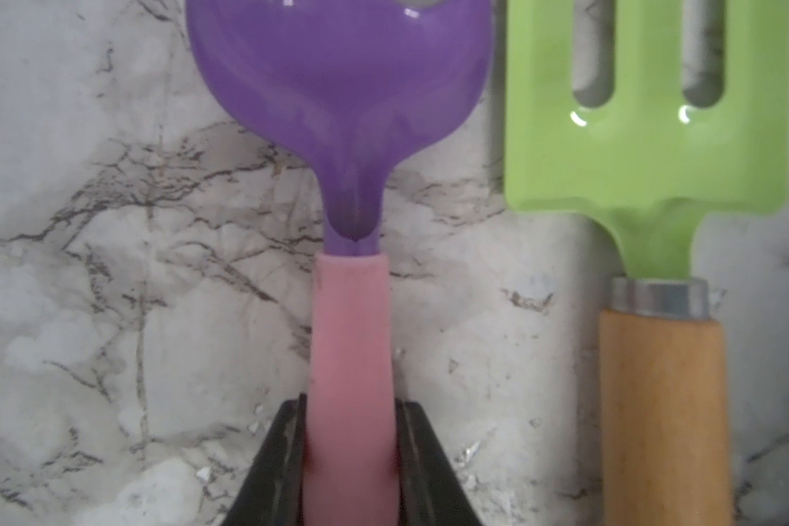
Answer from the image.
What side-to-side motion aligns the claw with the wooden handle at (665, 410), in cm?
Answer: Estimate: 7.1 centimeters right.
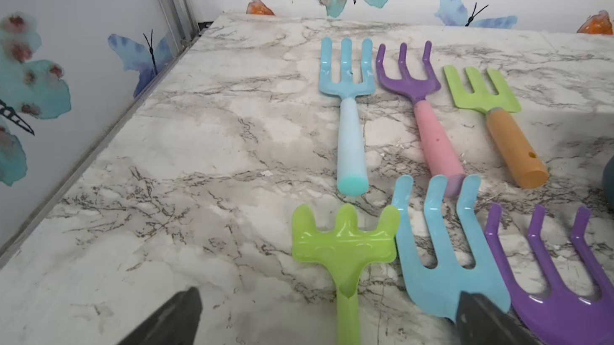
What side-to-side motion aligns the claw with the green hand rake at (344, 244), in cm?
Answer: Estimate: 1.2 centimeters right.
